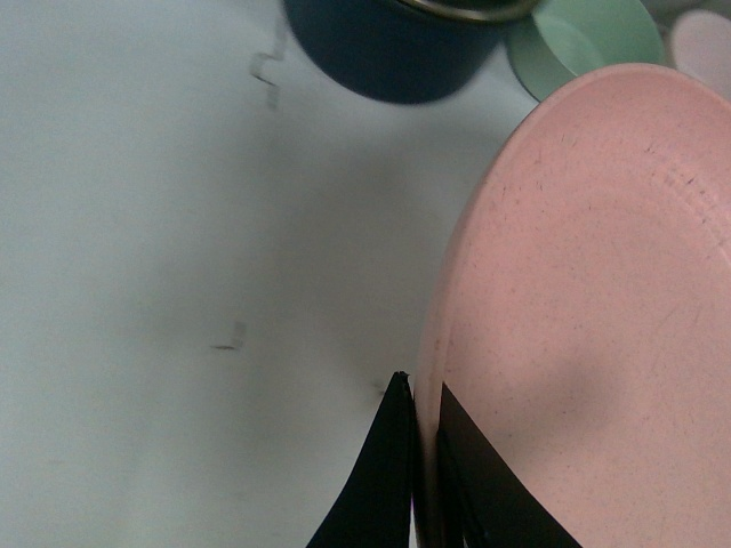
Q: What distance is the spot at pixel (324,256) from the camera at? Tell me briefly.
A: Estimated at 0.274m.
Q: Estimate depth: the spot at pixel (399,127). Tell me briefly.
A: Looks like 0.321m.
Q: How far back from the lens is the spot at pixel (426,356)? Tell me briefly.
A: Close to 0.088m.
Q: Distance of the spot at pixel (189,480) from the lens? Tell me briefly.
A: The depth is 0.218m.
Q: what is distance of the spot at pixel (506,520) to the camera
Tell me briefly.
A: The depth is 0.062m.
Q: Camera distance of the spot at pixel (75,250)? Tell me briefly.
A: About 0.233m.
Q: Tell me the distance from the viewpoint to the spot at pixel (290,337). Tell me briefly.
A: The camera is 0.253m from the spot at pixel (290,337).
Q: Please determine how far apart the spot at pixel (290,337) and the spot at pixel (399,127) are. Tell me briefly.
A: It's about 0.168m.
